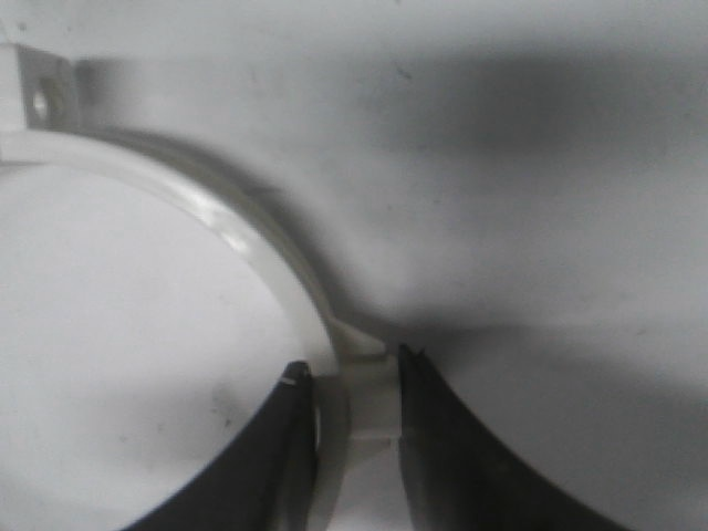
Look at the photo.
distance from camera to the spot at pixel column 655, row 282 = 124 millimeters
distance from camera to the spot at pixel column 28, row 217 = 131 millimeters
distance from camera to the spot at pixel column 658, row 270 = 123 millimeters
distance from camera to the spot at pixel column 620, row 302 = 125 millimeters
